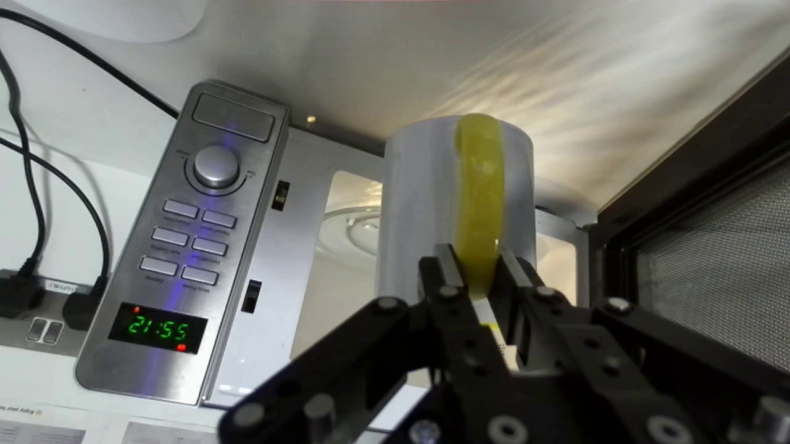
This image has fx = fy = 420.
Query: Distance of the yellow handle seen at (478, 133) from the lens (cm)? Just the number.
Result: 16.2
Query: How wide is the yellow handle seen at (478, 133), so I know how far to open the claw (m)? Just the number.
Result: 0.016
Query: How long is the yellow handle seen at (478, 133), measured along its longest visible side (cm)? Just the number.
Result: 7.2
